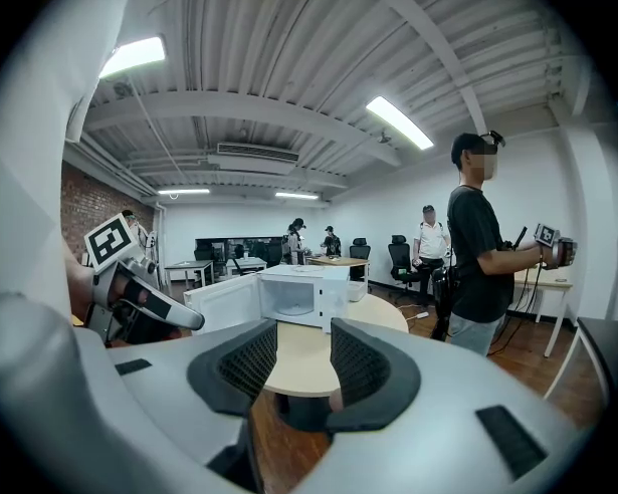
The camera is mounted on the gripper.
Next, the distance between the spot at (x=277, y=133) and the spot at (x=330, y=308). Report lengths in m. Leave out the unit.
2.796
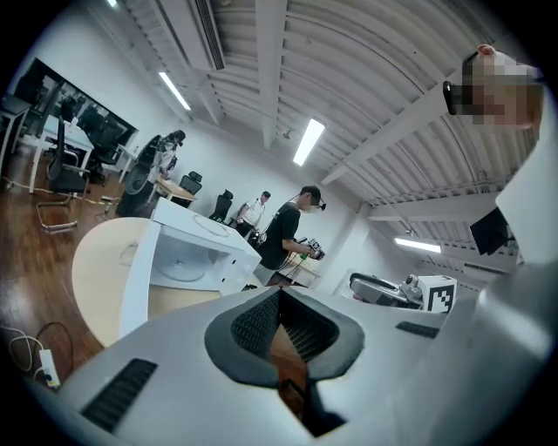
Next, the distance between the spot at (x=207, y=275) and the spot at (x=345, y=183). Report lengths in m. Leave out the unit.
3.570
